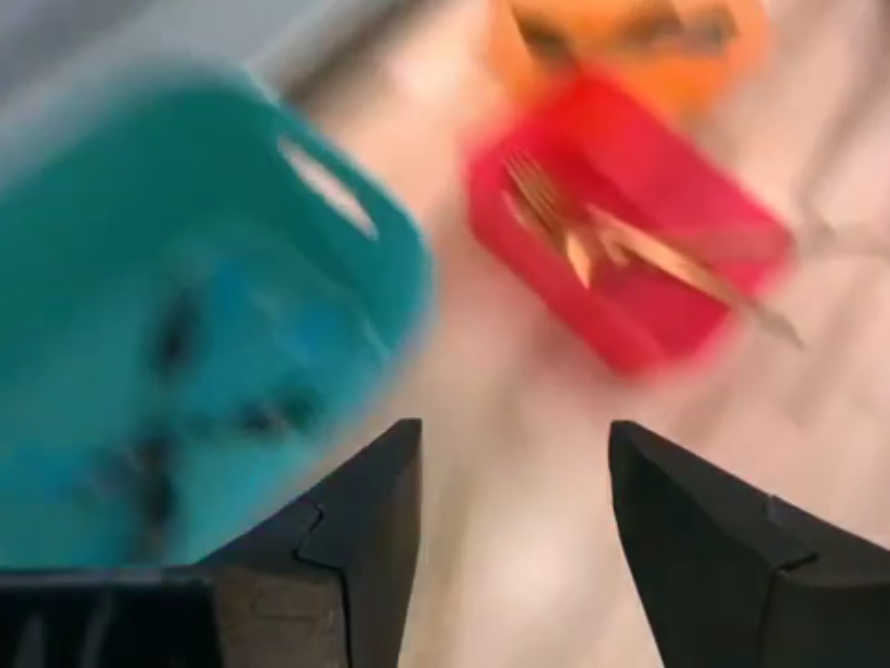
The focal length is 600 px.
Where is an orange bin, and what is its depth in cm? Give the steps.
Position in the image: (673, 47)
Edges: (490, 60), (759, 60)
Size in pixels = 759 − 490 = 269 px
Real size ≈ 19.7 cm
Depth = focal length × real size ÷ size in pixels = 600 × 19.7 ÷ 269 = 43.9 cm
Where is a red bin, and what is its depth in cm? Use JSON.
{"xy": [616, 158], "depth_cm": 42.3}
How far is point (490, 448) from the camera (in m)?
0.366
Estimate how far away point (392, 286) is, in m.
0.326
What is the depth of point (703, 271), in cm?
37.3
